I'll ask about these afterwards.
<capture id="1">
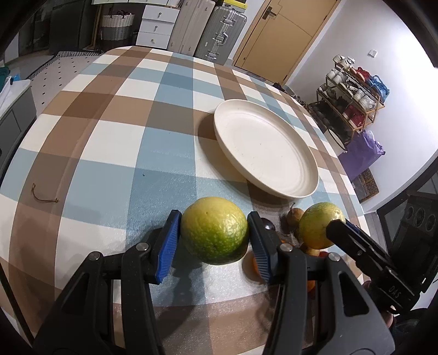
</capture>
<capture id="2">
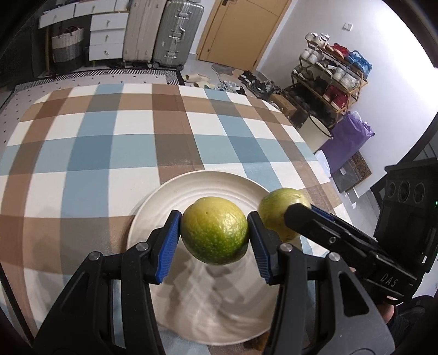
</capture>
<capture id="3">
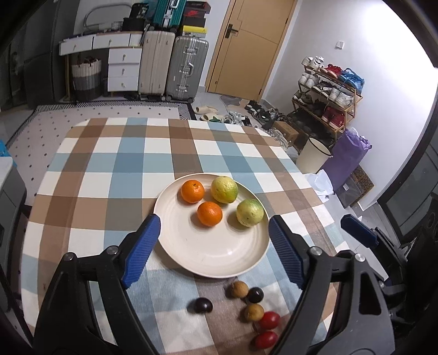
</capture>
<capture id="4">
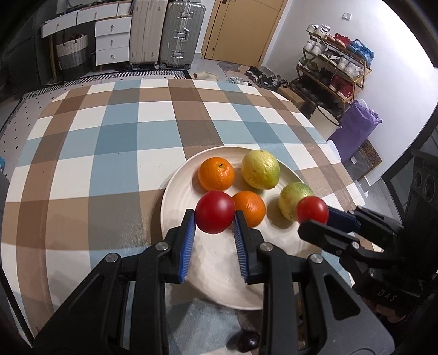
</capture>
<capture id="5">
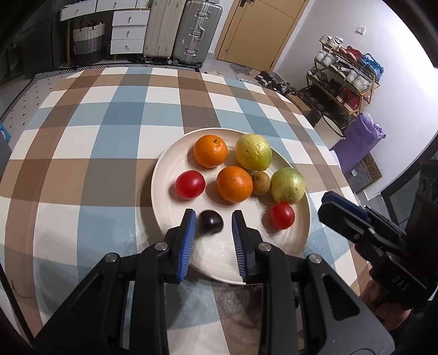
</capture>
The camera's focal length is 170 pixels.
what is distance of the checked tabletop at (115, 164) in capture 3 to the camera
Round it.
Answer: Roughly 14 in
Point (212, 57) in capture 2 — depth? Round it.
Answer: Roughly 87 in
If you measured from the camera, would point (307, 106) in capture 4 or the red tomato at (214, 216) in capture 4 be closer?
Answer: The red tomato at (214, 216) in capture 4
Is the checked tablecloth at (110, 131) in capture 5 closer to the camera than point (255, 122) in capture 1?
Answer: Yes
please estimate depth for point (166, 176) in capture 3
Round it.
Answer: Roughly 15 in
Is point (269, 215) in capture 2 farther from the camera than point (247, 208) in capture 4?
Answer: No
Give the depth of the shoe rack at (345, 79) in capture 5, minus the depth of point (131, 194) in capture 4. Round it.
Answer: 34 in
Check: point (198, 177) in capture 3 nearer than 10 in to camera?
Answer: No
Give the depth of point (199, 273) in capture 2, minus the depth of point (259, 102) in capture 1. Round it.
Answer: -11 in
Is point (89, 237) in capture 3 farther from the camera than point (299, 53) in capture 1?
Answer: No
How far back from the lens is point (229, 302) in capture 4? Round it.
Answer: Roughly 5 in
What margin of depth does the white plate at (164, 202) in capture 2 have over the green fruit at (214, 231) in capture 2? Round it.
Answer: Roughly 4 in
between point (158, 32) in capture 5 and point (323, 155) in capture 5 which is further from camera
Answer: Point (158, 32) in capture 5
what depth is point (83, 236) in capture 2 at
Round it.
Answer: Roughly 6 in
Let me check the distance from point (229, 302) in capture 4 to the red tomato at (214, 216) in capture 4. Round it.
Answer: Roughly 4 in
